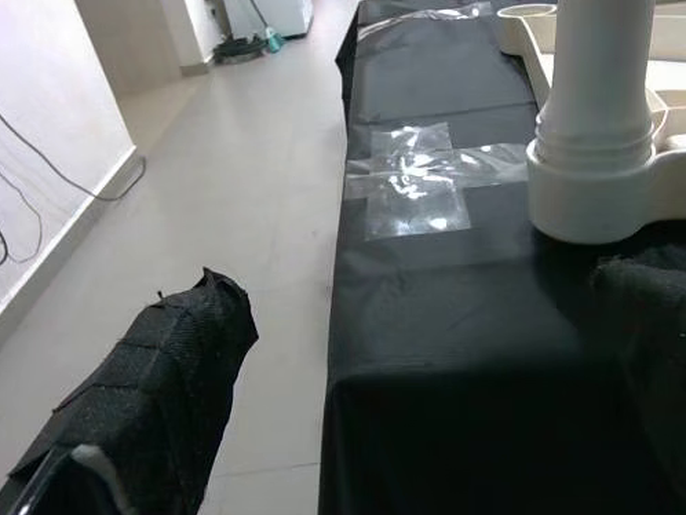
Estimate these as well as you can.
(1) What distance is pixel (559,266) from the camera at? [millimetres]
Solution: Somewhere near 254 millimetres.
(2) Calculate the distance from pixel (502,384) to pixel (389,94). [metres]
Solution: 0.35 metres or so.
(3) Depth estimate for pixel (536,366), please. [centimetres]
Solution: Looks like 21 centimetres.
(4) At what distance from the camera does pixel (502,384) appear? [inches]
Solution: Looks like 8 inches.
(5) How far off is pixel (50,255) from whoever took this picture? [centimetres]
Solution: Roughly 165 centimetres.
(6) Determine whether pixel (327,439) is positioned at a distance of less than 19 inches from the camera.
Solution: yes
